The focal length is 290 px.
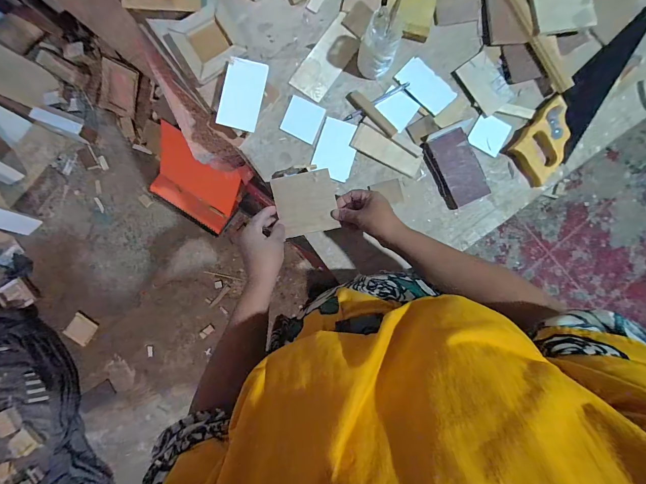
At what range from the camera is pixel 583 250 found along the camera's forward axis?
1.143m

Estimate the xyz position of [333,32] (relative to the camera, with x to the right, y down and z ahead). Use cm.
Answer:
(2.1, -39.7, 55.2)

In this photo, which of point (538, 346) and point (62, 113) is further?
point (62, 113)

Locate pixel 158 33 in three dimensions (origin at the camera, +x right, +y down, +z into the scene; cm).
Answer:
(-30.1, -38.3, 53.6)

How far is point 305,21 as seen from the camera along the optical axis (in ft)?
1.813

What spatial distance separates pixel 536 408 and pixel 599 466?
0.035m

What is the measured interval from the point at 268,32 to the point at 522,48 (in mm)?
478

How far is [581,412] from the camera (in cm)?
18.3

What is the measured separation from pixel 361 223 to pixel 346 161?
0.498 feet

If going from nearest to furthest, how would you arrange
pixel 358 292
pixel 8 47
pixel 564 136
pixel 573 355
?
pixel 573 355 < pixel 358 292 < pixel 564 136 < pixel 8 47

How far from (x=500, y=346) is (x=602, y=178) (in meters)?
1.328

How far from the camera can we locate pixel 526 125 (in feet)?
1.819

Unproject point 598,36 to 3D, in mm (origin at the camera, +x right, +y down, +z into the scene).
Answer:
(526, -393, 554)

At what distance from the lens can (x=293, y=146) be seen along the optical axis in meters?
0.558

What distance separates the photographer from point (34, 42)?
1152 millimetres

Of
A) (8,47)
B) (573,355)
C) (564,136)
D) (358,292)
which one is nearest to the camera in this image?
(573,355)

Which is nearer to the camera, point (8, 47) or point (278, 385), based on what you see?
point (278, 385)

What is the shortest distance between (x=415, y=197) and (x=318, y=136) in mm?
221

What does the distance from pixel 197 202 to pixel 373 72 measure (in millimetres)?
993

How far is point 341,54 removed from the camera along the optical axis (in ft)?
1.818

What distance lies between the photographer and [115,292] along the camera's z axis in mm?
1298

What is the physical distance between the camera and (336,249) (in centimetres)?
56.6

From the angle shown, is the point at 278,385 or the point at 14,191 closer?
the point at 278,385
